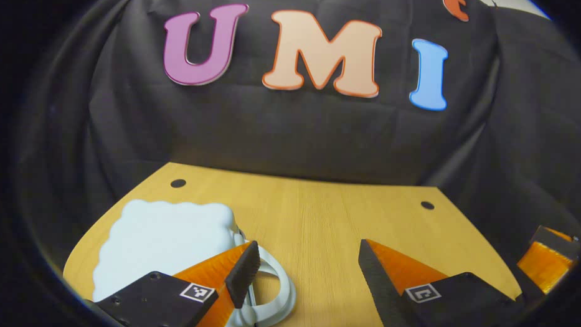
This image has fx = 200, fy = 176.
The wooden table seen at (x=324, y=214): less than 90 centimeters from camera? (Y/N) Y
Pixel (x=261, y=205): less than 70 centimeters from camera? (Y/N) Y
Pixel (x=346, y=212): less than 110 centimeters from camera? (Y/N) Y
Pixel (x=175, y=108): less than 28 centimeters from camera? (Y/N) N
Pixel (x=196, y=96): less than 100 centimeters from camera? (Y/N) Y
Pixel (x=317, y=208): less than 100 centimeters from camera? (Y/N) Y
